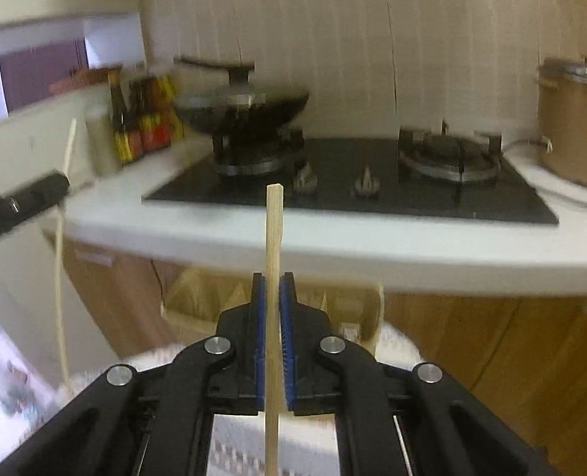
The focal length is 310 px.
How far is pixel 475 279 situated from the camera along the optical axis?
0.329 m

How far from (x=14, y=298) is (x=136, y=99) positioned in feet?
2.193

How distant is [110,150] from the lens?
26.92 inches

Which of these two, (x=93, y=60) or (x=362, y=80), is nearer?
(x=362, y=80)

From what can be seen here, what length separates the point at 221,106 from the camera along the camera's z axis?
0.486 meters

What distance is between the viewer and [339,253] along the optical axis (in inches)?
14.46

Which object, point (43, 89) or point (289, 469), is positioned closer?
point (289, 469)

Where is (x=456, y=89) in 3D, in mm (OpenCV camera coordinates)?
(456, -392, 703)

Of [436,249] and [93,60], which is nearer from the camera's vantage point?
[436,249]

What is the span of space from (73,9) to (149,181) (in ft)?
1.989

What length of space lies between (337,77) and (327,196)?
49.1 centimetres

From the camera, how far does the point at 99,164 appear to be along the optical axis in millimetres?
687

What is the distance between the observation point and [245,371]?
0.078 m

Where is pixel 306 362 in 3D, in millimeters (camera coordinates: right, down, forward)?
(4, 35, 82)

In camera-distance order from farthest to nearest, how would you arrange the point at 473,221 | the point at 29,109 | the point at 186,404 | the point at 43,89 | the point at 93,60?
the point at 43,89 → the point at 93,60 → the point at 29,109 → the point at 473,221 → the point at 186,404

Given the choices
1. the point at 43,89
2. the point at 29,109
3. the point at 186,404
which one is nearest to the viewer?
the point at 186,404

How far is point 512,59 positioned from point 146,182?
100.8cm

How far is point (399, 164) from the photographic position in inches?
22.43

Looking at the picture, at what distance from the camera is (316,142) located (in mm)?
745

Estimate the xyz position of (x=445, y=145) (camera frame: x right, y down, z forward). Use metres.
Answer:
(0.297, -0.172, 0.536)

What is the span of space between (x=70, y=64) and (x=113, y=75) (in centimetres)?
65.6

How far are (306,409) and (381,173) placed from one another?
20.47 inches

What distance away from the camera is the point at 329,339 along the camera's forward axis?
88 mm
